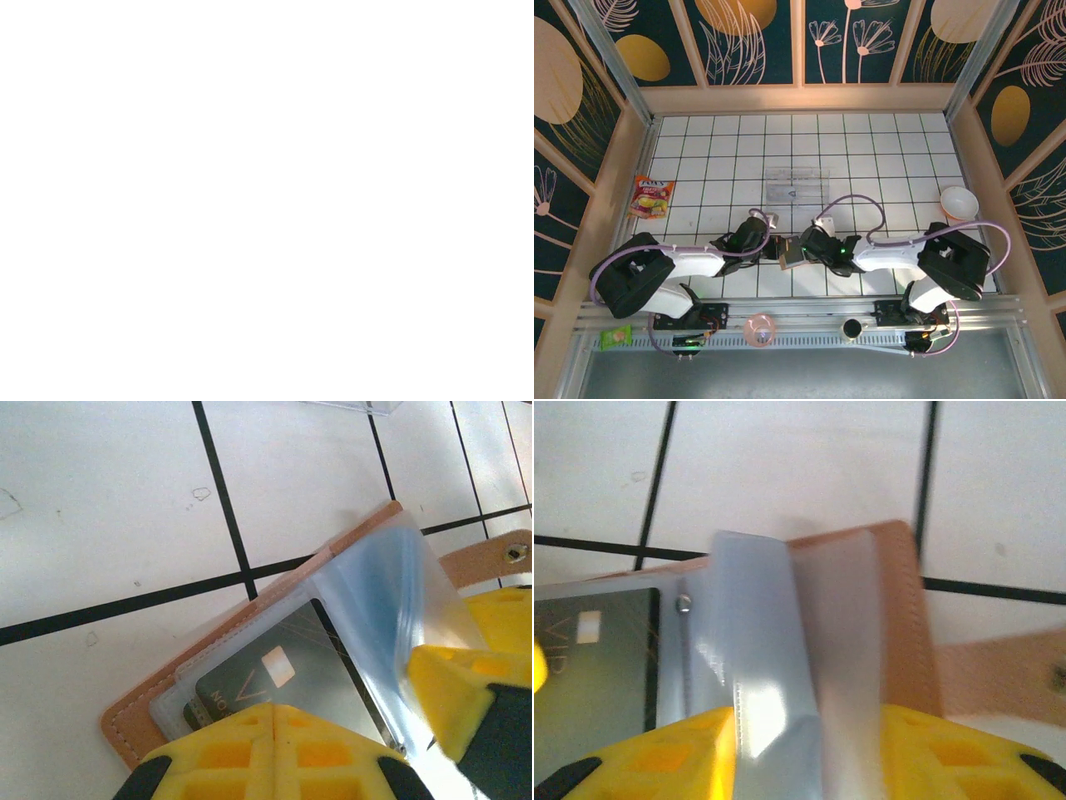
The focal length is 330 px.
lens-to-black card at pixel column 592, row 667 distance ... 10.9 cm.
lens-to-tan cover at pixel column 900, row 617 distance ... 10.2 cm.
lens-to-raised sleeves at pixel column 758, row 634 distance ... 10.0 cm.
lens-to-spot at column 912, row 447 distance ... 11.0 cm.
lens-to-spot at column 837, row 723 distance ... 9.9 cm.
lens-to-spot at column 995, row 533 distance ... 10.1 cm.
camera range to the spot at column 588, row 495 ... 13.2 cm.
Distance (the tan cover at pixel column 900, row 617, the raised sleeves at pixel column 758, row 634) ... 4.4 cm.
